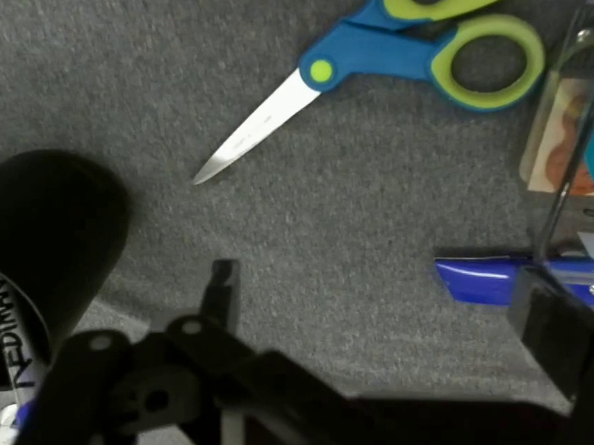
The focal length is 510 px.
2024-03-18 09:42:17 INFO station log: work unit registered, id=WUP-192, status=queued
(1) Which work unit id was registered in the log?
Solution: WUP-192
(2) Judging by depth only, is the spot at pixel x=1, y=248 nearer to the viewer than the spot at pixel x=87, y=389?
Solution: no
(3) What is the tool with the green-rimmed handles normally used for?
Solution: It is a pair of scissors, normally used for cutting things like paper.
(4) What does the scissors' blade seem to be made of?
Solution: The blade seems to be made of shiny metal.
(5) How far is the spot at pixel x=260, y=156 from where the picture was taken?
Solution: 273 mm
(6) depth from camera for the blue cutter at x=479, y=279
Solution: 286 mm
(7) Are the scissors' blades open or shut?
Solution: Shut
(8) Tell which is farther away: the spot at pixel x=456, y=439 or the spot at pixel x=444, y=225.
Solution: the spot at pixel x=444, y=225
